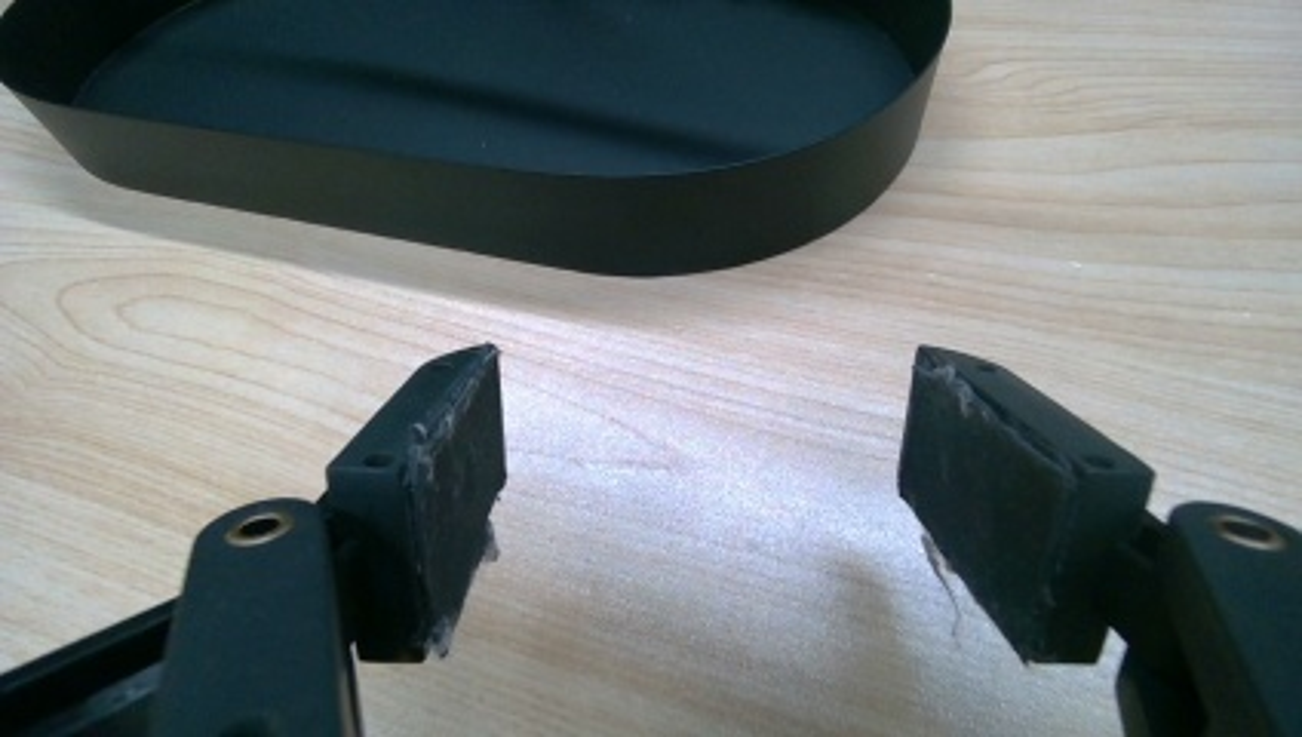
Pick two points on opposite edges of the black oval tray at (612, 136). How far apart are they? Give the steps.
True size ≈ 23.8 cm
Opposite edges: (56, 138), (913, 138)
Apparent size = 913 - 56 = 857 px
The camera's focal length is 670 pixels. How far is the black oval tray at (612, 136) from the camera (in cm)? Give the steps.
Distance = focal length * true size / apparent size = 670 * 23.8 / 857 = 18.6 cm
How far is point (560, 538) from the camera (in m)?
0.123
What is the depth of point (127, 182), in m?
0.201
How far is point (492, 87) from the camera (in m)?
0.216
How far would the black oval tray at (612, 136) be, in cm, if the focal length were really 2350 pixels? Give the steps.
Distance = focal length * true size / apparent size = 2350 * 23.8 / 857 = 65.3 cm
